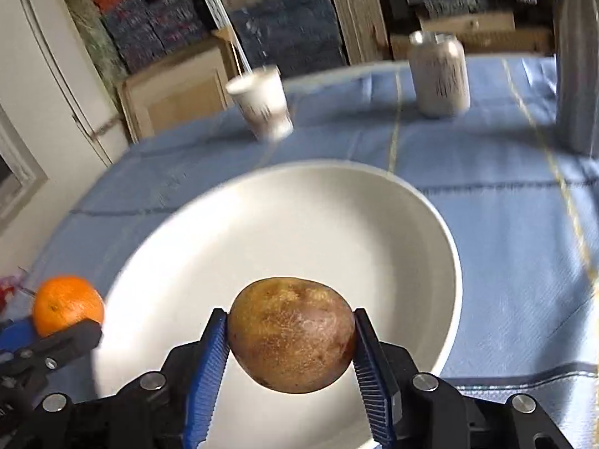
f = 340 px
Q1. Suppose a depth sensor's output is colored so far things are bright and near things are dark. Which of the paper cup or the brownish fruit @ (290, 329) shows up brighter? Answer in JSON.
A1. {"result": "the paper cup"}

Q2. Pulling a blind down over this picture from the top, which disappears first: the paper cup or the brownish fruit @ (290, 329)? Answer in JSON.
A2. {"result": "the paper cup"}

